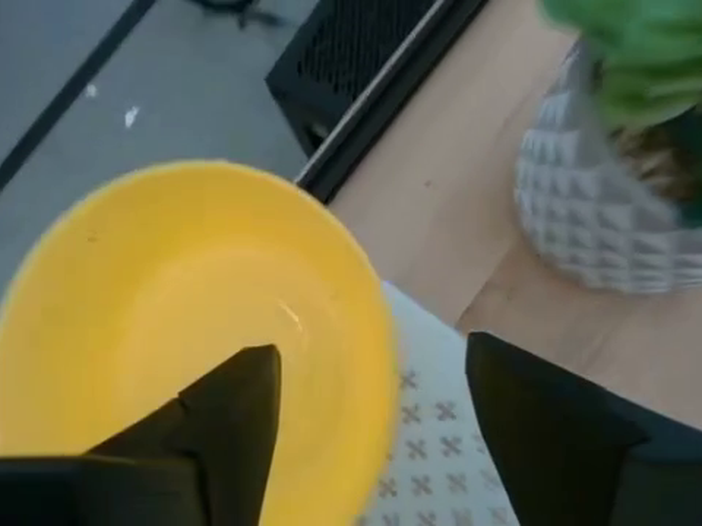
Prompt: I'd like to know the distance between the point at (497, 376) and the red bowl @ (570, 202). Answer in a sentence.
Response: I can't answer that: there isn't a red bowl in the photo.

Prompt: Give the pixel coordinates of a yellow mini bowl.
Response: (168, 314)

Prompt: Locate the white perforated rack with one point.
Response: I can't spot any white perforated rack.

